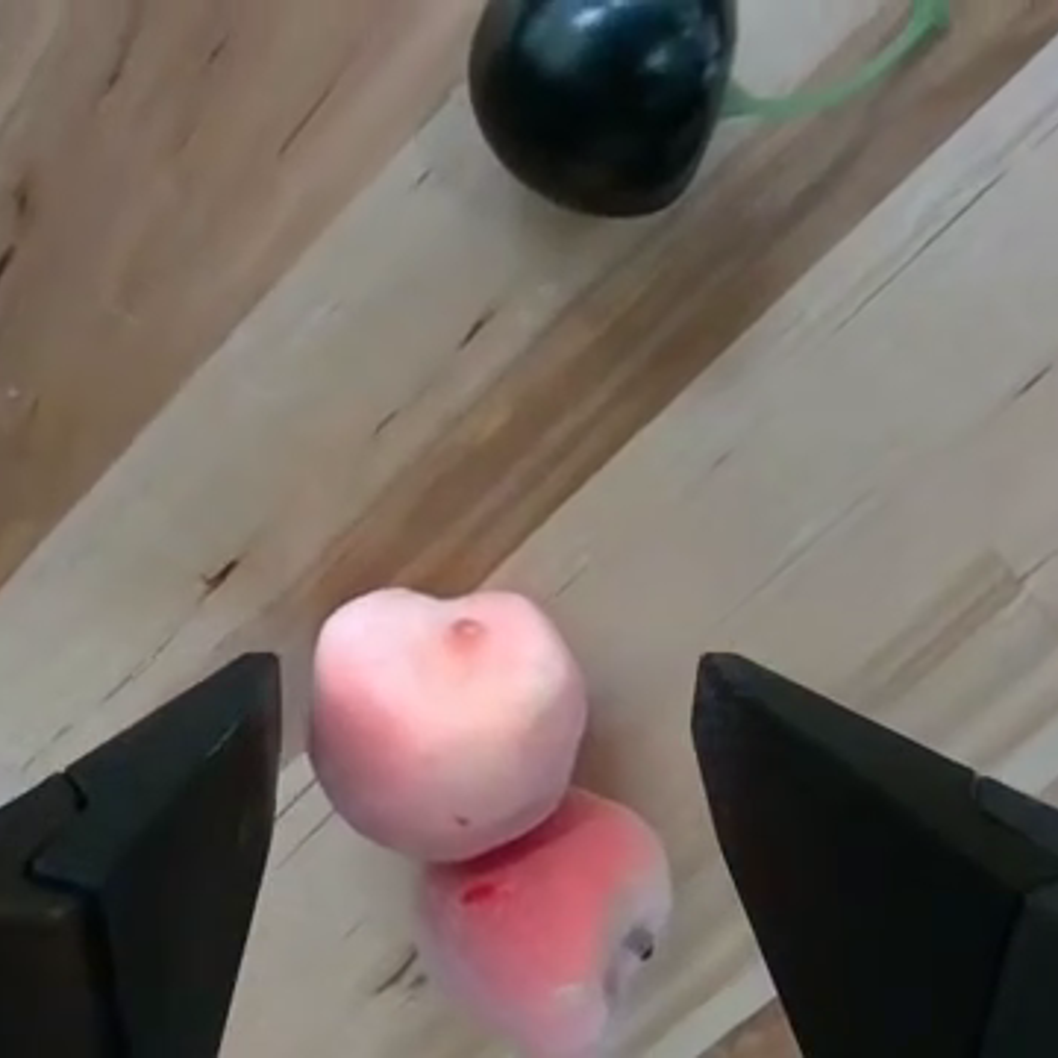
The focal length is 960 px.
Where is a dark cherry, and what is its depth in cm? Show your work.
Position in the image: (601, 72)
Edges: (474, 108), (718, 108)
Size in pixels = 718 - 474 = 244 px
Actual size ~ 2.3 cm
Depth = focal length * actual size / size in pixels = 960 * 2.3 / 244 = 9.0 cm
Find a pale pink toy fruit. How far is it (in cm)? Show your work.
Position in the image: (451, 686)
Edges: (313, 721), (583, 729)
Size in pixels = sqrt((583 - 313)**2 + (729 - 721)**2) = 270 px
Actual size ~ 3.0 cm
Depth = focal length * actual size / size in pixels = 960 * 3.0 / 270 = 10.7 cm
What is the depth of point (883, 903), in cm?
7.2
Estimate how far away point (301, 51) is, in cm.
9.9
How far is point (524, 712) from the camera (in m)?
0.102
